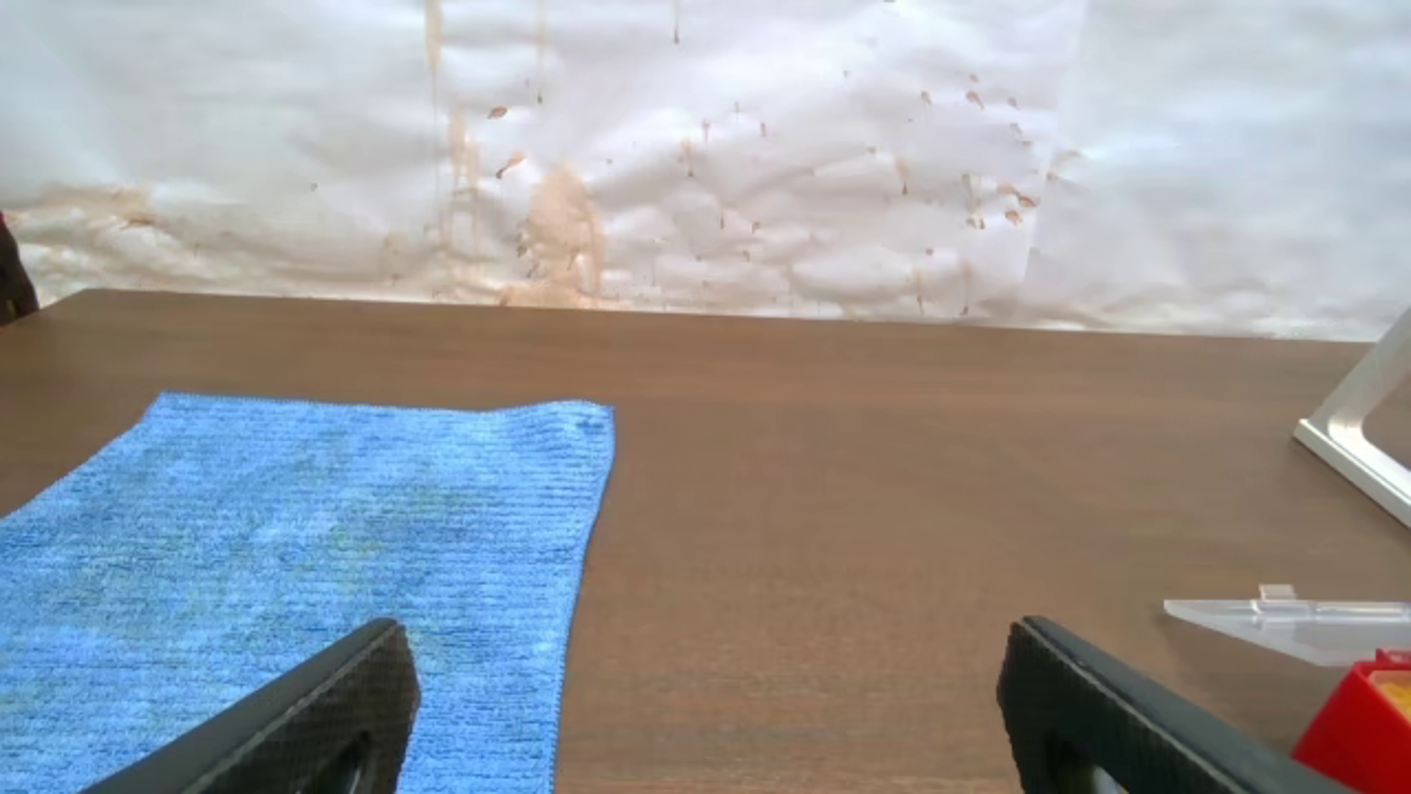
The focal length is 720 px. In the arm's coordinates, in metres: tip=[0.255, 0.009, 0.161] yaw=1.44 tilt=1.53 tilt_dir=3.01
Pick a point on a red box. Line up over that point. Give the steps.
Red box: pixel (1372, 717)
Spot straight below the gripper: below the image
Gap right in the image ≈ 0.219 m
Gap up in the image ≈ 0.098 m
Image right, in the arm's axes = (cos(yaw), sin(yaw)) = (cos(1.44), sin(1.44)) = (0.130, 0.991)
Image up, in the arm's axes = (-sin(yaw), cos(yaw)) = (-0.991, 0.130)
Move = gap right · image right + gap up · image up = 0.219 · (0.130, 0.991) + 0.098 · (-0.991, 0.130) = (-0.069, 0.230) m
Target = tip + move = (0.255, 0.009) + (-0.069, 0.230) = (0.186, 0.239) m
Length of the move = √((-0.069)² + 0.230²) = 0.240 m
Lined up before the move (within 0.02 m)? 0.240 ≥ 0.02, so no
